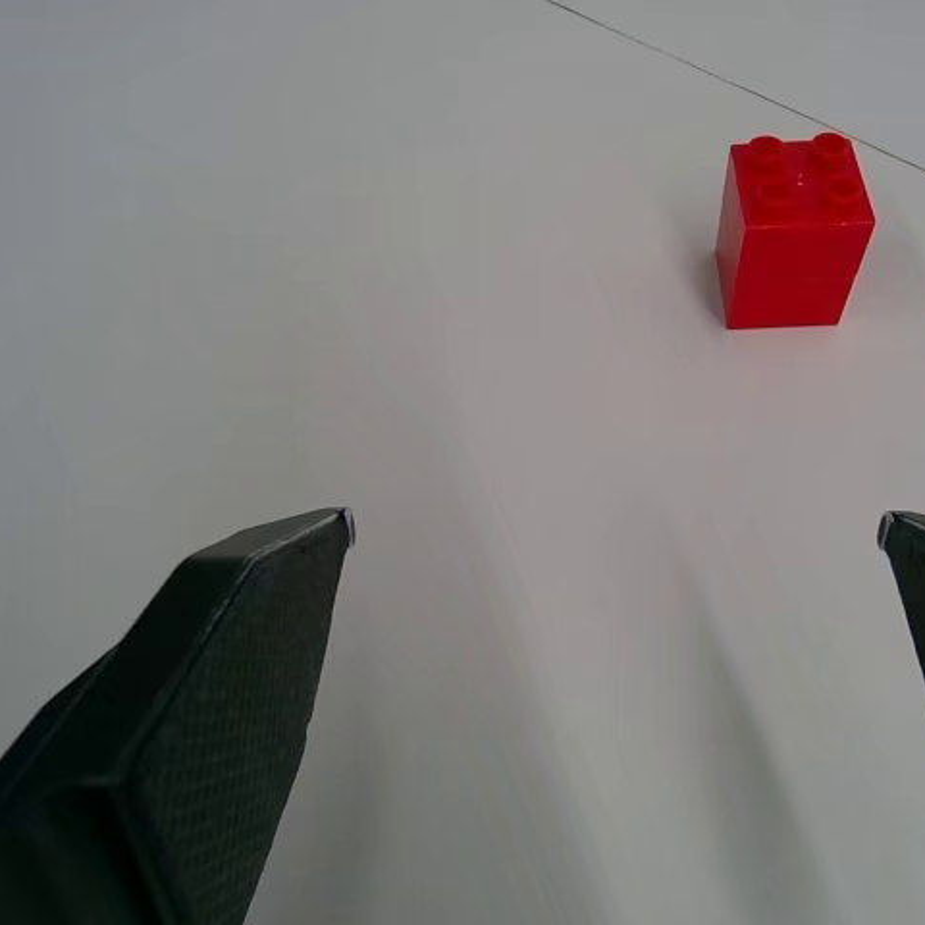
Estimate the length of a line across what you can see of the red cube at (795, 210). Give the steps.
Actual size ≈ 4.7 cm
Edge pixels: (795, 141), (795, 324)
Size in the image = 324 - 141 = 183 px
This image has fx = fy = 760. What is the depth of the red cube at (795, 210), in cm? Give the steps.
Depth = focal length · actual size / size in the image = 760 · 4.7 / 183 = 19.5 cm
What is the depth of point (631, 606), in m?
0.17
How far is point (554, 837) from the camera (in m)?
0.14
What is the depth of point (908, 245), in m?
0.22
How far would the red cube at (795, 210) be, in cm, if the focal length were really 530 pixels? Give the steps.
Depth = focal length · actual size / size in the image = 530 · 4.7 / 183 = 13.6 cm
